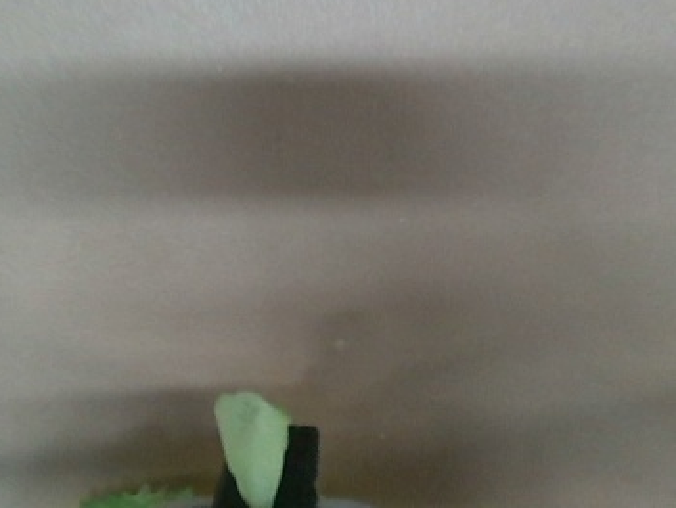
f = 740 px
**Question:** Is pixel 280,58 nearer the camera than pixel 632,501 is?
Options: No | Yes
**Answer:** Yes

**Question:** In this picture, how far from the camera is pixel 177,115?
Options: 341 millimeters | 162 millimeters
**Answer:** 162 millimeters

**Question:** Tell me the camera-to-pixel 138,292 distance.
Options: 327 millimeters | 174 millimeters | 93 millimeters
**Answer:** 174 millimeters

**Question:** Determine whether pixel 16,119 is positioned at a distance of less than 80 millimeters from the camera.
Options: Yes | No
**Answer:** No

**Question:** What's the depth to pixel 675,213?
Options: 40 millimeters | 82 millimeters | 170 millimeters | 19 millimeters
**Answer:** 170 millimeters

